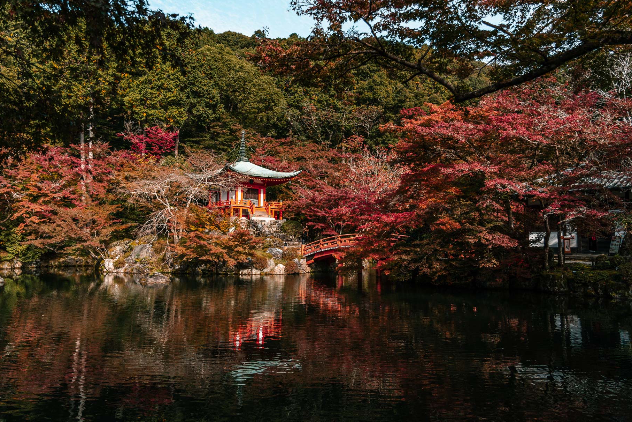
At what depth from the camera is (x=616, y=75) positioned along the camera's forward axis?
48.4ft

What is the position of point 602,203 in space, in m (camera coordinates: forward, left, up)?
(12.67, -8.38, 0.23)

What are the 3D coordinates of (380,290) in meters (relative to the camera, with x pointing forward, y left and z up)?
(14.43, -2.16, -2.65)

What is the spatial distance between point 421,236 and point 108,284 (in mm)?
12015

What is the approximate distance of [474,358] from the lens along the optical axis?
6.27 meters

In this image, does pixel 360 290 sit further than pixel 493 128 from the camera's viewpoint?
Yes

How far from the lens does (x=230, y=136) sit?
1159 inches

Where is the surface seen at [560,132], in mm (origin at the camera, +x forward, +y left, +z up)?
(11112, -6284, 2016)

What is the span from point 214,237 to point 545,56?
50.5ft

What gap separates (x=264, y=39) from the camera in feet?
20.2

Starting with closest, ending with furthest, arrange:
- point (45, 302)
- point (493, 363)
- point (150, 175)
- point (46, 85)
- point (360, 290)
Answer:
point (46, 85)
point (493, 363)
point (45, 302)
point (360, 290)
point (150, 175)

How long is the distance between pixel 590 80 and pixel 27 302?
1292cm

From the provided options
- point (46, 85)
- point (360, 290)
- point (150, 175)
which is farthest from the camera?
point (150, 175)

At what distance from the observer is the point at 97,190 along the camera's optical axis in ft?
67.1

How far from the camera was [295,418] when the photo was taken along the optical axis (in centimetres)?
426

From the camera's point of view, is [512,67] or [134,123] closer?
[512,67]

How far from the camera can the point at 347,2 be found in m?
5.76

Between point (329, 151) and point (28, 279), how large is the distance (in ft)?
56.0

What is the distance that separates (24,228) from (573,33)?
69.6 feet

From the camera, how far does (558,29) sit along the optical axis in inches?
193

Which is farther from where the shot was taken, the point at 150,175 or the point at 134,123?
the point at 134,123

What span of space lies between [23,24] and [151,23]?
63.5 inches

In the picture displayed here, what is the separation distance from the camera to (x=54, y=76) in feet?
16.7
